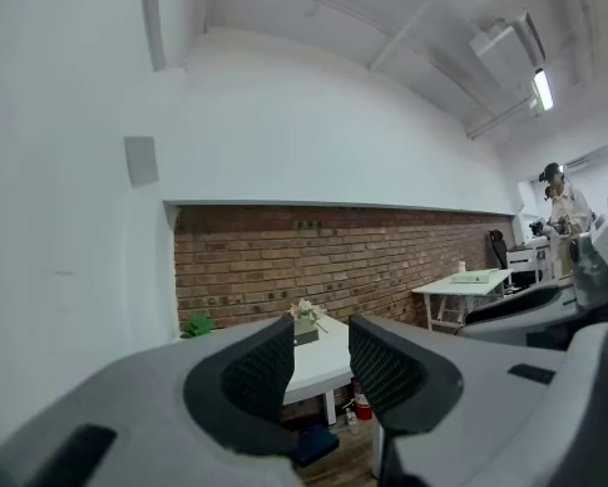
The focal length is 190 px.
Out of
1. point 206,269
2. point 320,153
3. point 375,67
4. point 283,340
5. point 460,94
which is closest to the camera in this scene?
point 283,340

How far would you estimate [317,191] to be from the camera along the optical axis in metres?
1.10

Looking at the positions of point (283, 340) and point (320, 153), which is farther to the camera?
point (320, 153)

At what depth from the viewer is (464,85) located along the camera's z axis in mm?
1644

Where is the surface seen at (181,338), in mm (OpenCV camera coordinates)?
(-587, 458, 791)

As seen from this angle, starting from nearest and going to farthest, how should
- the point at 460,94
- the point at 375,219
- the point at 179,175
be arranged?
the point at 179,175 → the point at 375,219 → the point at 460,94

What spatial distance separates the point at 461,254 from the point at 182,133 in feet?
9.19

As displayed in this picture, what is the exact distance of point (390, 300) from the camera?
1.33 metres

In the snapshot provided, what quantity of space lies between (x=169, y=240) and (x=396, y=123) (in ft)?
6.96

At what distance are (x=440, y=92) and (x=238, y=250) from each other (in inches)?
132.62

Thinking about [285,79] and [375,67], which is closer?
[285,79]

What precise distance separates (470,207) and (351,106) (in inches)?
74.89

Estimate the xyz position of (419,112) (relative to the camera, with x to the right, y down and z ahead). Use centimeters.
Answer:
(144.0, -164.3, 178.9)

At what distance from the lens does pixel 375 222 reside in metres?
1.41

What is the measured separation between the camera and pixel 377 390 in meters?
0.08

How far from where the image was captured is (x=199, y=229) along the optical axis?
100.1 centimetres

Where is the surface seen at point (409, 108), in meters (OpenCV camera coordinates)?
(1.238, -1.597, 1.710)

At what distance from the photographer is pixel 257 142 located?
1013 millimetres

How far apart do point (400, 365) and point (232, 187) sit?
3.360 ft

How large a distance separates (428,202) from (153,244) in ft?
6.51

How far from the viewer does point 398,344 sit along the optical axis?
72 mm

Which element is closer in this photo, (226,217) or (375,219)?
(226,217)

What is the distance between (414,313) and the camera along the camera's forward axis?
139.4cm
